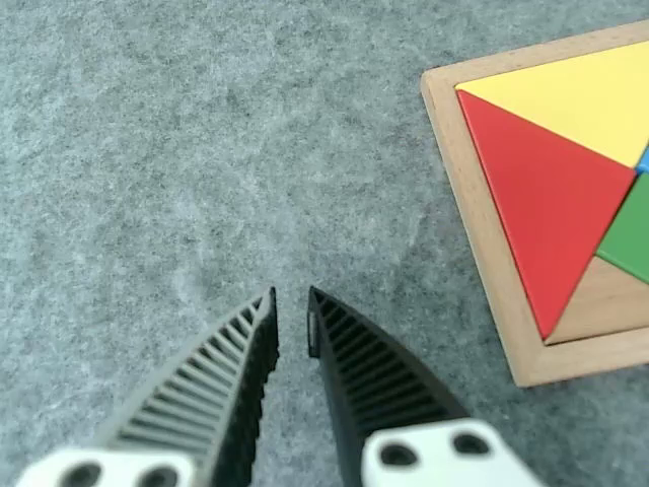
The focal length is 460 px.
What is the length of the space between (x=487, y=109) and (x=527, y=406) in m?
0.106

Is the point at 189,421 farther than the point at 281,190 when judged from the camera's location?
No

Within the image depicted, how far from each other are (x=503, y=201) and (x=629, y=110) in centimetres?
5.9

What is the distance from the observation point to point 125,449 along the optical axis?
0.078 metres

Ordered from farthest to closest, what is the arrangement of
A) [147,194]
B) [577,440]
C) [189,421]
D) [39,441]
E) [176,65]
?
1. [176,65]
2. [147,194]
3. [39,441]
4. [577,440]
5. [189,421]

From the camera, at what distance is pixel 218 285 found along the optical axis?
17.2cm

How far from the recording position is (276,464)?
149mm

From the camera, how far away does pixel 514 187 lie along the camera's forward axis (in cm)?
16.1

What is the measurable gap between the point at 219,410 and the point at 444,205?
11.6 cm

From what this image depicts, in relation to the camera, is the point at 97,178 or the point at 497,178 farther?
the point at 97,178

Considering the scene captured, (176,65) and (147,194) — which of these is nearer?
(147,194)

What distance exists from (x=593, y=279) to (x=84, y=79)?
228mm

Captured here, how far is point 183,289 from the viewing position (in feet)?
0.567

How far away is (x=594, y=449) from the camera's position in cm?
13.9

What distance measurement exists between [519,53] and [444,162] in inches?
2.09

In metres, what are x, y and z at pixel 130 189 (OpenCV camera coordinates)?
(-0.080, -0.023, 0.190)

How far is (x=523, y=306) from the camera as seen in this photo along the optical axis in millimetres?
150

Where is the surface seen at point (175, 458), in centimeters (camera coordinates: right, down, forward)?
(-2.3, 3.4, 7.3)

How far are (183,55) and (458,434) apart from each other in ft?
0.659

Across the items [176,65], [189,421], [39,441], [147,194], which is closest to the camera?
[189,421]

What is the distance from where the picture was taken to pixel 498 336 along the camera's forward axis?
0.504 feet

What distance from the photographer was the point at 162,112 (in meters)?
0.202

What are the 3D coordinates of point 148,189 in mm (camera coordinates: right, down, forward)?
(-72, -23, 189)
